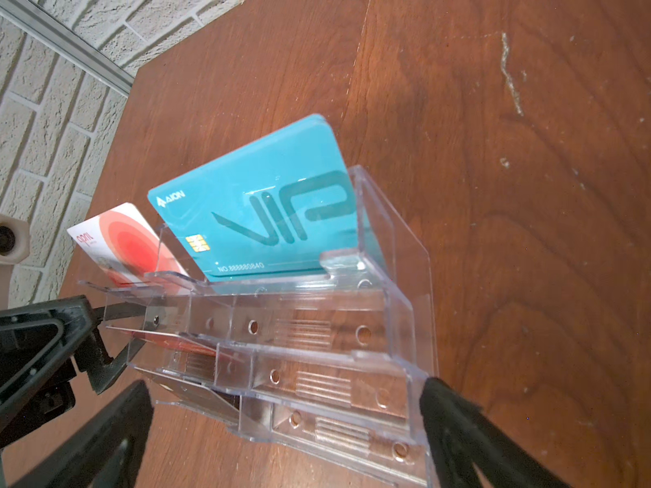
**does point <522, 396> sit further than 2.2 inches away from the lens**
yes

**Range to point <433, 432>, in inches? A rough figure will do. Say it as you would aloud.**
four inches

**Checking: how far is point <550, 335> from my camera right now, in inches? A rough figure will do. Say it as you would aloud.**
five inches

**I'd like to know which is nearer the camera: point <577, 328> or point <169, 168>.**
point <577, 328>

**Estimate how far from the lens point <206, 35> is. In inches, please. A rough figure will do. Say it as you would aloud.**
fifteen inches

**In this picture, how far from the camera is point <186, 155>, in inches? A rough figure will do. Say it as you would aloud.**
thirteen inches

